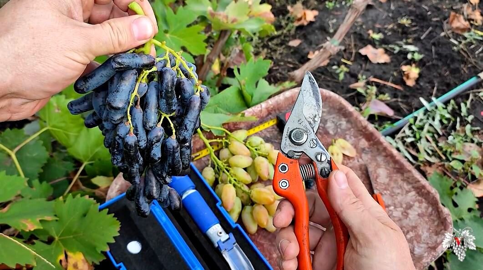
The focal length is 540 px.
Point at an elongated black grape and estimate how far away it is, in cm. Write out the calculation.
Position in the image: (151, 106)
Endpoints: (149, 129), (153, 80)
Size in the image = √((153 - 149)² + (129 - 80)²) = 49 px
Physical size ≈ 4.2 cm
Distance from the camera = focal length × physical size / size in the image = 540 × 4.2 / 49 = 46.3 cm
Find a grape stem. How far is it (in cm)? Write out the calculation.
Position in the image: (220, 164)
Endpoints: (196, 130), (248, 194)
Size in the image = √((248 - 196)² + (194 - 130)²) = 82 px
Physical size ≈ 10.2 cm
Distance from the camera = focal length × physical size / size in the image = 540 × 10.2 / 82 = 67.2 cm
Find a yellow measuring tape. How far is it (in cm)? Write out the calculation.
Position in the image: (249, 132)
Endpoints: (192, 157), (277, 120)
Size in the image = √((277 - 192)² + (157 - 120)²) = 93 px
Physical size ≈ 13.1 cm
Distance from the camera = focal length × physical size / size in the image = 540 × 13.1 / 93 = 76.1 cm
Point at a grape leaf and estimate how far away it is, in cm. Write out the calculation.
Position in the image: (82, 227)
Endpoints: (55, 212), (113, 241)
Size in the image = √((113 - 55)² + (241 - 212)²) = 65 px
Physical size ≈ 7.3 cm
Distance from the camera = focal length × physical size / size in the image = 540 × 7.3 / 65 = 60.6 cm
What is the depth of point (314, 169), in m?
0.56
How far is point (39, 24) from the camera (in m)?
0.48
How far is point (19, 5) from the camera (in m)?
0.49
